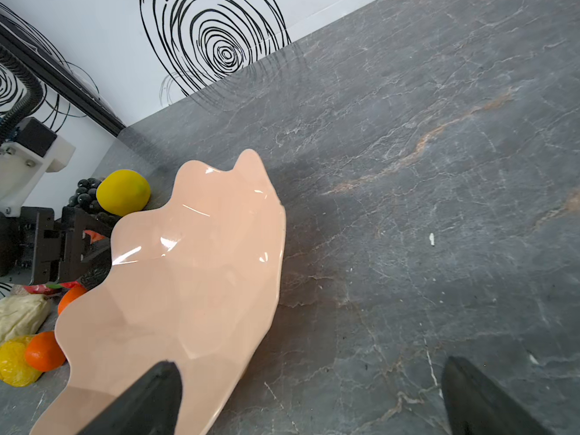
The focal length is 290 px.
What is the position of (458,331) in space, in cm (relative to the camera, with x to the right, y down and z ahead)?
(9.9, 6.2, 16.7)

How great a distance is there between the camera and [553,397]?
13.3 cm

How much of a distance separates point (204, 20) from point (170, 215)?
1.422ft

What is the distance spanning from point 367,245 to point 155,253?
0.228 m

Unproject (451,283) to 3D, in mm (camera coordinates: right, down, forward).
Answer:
(103, 39, 182)

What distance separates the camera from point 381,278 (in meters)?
0.209

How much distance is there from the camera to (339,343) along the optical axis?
0.670ft

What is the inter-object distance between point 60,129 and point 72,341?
683 mm

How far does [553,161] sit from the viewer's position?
0.180m

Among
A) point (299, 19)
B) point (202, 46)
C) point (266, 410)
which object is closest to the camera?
point (266, 410)

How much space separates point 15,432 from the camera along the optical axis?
1.212ft

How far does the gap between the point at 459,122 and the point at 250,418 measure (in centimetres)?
26.8

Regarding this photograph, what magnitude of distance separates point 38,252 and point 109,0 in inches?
21.46

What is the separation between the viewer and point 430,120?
25.4 centimetres

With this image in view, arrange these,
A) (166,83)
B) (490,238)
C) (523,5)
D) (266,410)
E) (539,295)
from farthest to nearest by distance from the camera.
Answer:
(166,83) → (523,5) → (266,410) → (490,238) → (539,295)

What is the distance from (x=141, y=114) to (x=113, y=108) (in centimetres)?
8.3

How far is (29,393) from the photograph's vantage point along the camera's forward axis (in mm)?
394

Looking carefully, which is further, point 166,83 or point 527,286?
point 166,83

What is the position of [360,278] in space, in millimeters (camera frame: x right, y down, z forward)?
(53, 42, 218)

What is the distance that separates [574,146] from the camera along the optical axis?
0.583ft

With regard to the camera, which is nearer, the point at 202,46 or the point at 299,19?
the point at 299,19

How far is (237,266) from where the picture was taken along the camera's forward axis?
0.936 feet

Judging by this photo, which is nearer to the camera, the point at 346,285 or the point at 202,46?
the point at 346,285
